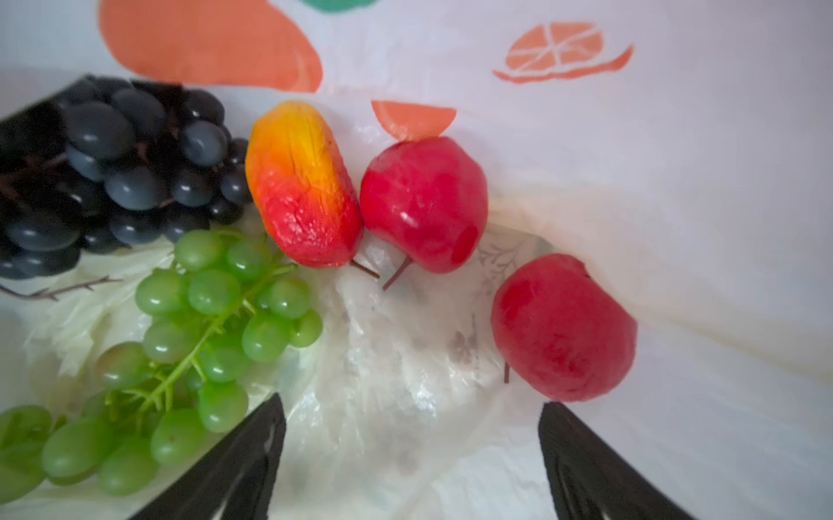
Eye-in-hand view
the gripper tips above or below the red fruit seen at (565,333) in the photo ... below
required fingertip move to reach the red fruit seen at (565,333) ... 6.3 cm to the right / 0.6 cm up / 3.3 cm forward
